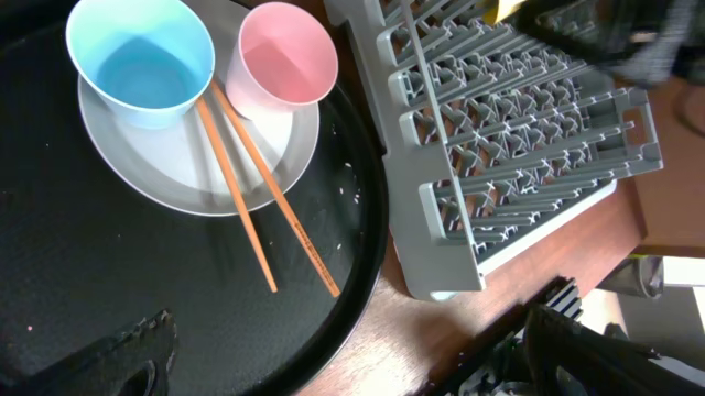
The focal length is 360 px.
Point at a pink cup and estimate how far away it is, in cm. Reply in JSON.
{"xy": [282, 72], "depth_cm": 32.0}
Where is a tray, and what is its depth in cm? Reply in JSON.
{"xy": [111, 259], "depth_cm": 26.5}
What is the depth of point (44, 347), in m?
0.240
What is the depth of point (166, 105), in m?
0.289
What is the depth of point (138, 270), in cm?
27.3
